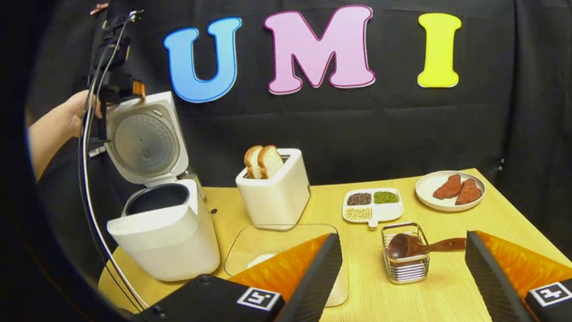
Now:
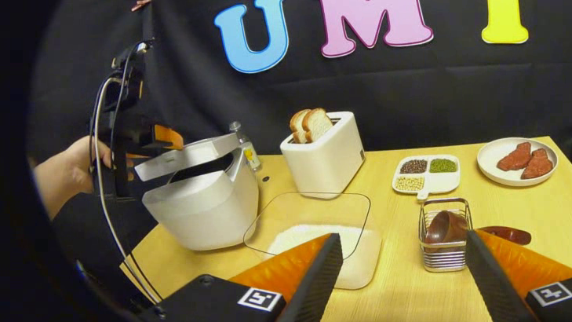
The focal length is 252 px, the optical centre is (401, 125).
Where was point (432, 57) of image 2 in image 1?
[372, 99]
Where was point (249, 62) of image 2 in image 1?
[194, 91]
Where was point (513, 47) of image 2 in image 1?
[444, 90]
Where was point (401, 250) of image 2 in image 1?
[366, 269]
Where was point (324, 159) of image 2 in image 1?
[280, 193]
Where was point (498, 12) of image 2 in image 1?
[434, 59]
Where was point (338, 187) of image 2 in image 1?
[293, 219]
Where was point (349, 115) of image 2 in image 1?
[297, 152]
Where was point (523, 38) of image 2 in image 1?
[454, 82]
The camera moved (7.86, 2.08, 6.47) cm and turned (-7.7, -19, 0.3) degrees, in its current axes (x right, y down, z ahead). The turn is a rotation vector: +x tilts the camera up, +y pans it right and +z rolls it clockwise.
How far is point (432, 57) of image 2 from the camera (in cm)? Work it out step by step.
In image 1: (372, 99)
Lens distortion: too large to triangulate
Depth ≈ 74.7 cm
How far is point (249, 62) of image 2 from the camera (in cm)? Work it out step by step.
In image 1: (194, 91)
Lens distortion: too large to triangulate
Depth ≈ 77.6 cm
